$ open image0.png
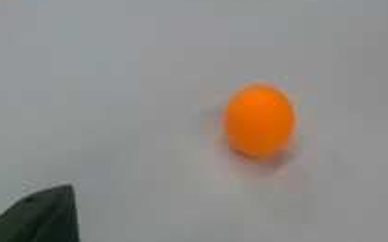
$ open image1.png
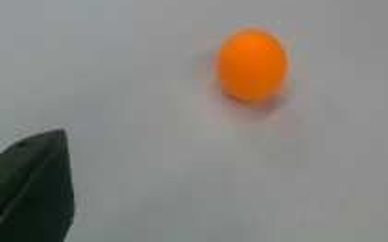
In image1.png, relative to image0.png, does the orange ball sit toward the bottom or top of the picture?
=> Top
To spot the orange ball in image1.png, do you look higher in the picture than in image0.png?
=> Yes
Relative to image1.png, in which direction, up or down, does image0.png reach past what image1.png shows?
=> Up
